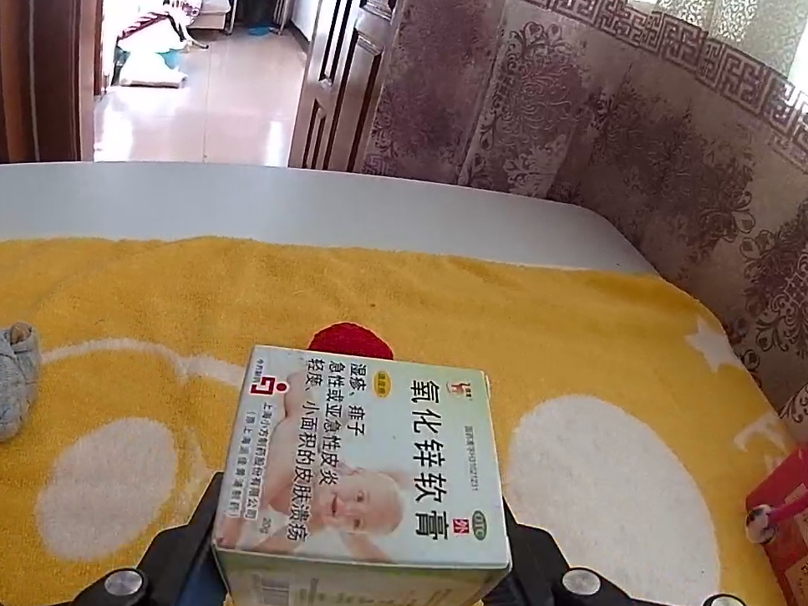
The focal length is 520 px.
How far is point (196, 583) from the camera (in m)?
0.080
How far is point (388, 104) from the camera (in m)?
0.747
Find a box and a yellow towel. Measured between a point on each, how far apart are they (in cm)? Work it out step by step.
Box: pixel (361, 495), depth ~ 8.5 cm
Yellow towel: pixel (143, 363), depth ~ 23.8 cm
Offset across the image ~ 10.6 cm
Depth offset = 23.8 - 8.5 = 15.3 cm
Straight-line distance = sqrt(offset across the image**2 + depth offset**2) = sqrt(10.6**2 + 15.3**2) = 18.6 cm
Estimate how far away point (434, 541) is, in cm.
8.1
